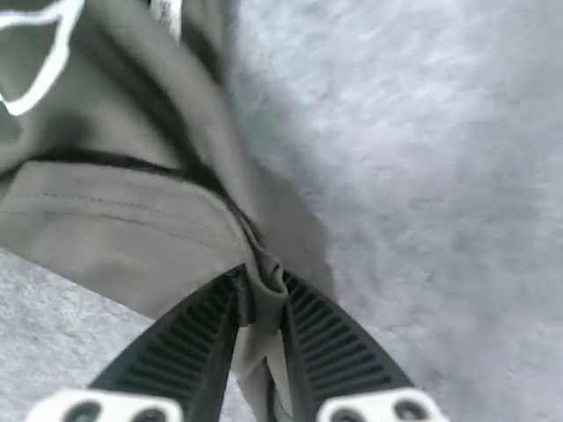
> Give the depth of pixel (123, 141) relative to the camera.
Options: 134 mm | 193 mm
134 mm
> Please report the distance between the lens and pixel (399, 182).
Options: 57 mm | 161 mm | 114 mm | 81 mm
161 mm
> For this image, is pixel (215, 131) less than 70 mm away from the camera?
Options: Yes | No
No
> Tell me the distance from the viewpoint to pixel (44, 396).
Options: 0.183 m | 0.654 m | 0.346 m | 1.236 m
0.183 m
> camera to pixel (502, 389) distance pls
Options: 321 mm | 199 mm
199 mm
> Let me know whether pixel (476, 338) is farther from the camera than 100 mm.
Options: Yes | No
Yes
